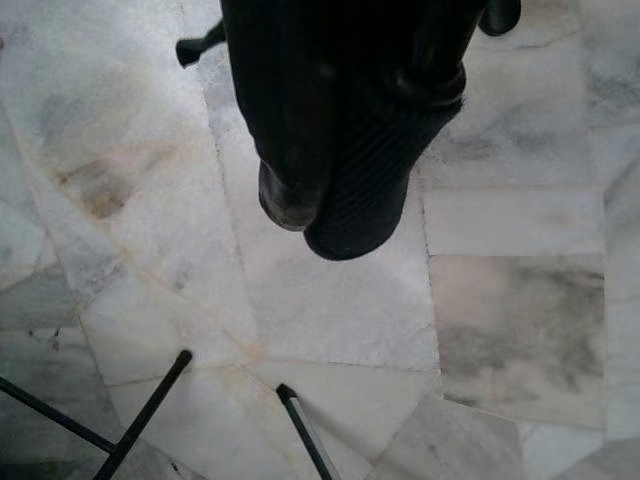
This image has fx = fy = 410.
pixel (216, 361) z-depth: 71.3 cm
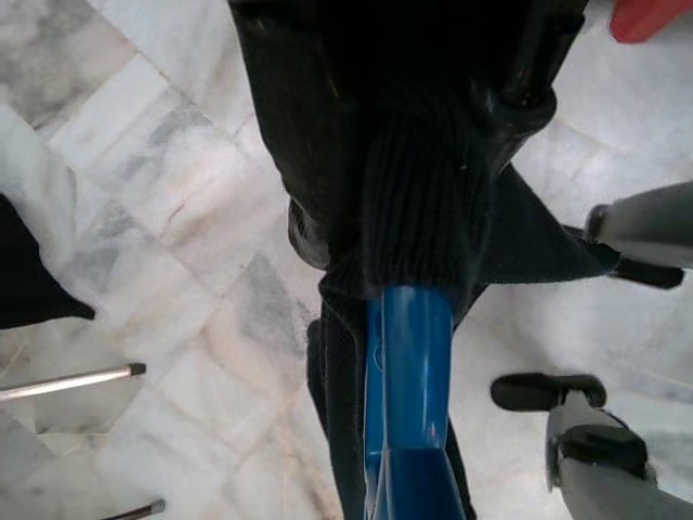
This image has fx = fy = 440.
pixel (523, 252) z-depth: 10.1 cm
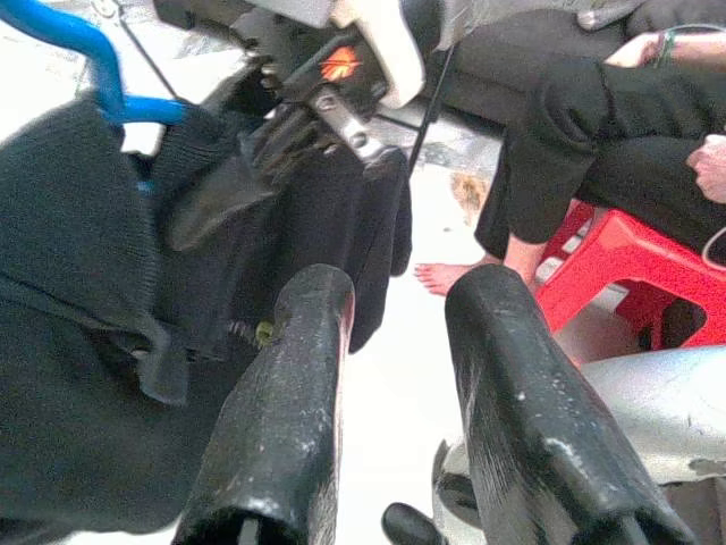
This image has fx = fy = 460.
pixel (575, 271) z-depth: 79.0 cm
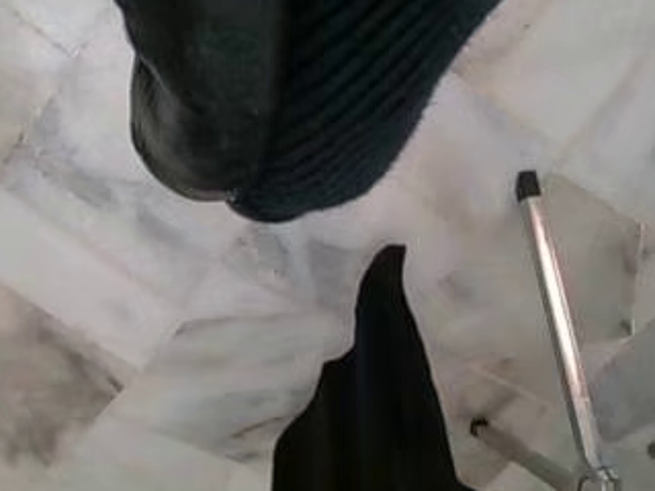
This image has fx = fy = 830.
pixel (203, 70) z-depth: 6.5 cm
